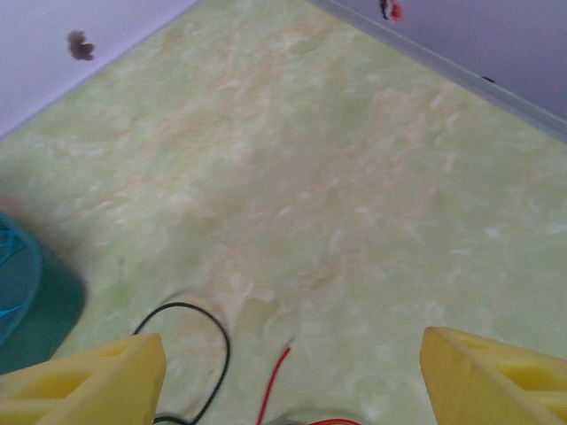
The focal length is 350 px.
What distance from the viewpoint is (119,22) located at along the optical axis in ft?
1.608

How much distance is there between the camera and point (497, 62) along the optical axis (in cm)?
35.7

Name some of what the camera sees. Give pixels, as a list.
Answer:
- red-orange cable [269,386]
- black cable [228,346]

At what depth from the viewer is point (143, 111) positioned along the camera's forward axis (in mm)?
419

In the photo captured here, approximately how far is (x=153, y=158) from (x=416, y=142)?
273 millimetres

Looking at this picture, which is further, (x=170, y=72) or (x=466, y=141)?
(x=170, y=72)

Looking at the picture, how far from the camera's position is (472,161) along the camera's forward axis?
0.954ft

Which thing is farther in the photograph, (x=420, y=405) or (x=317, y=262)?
(x=317, y=262)

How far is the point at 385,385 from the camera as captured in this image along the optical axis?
9.14 inches

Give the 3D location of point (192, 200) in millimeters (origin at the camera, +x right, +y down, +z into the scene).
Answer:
(-92, -12, 341)

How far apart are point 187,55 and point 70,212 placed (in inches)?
9.62

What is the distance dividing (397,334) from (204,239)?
182 mm

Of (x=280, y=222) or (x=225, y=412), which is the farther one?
(x=280, y=222)

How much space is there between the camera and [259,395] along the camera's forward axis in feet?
0.813

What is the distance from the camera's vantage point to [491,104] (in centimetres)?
31.2

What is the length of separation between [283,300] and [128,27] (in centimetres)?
47.0

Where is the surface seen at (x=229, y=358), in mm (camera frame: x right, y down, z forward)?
(-44, 111, 264)

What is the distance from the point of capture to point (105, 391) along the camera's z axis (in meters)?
0.067
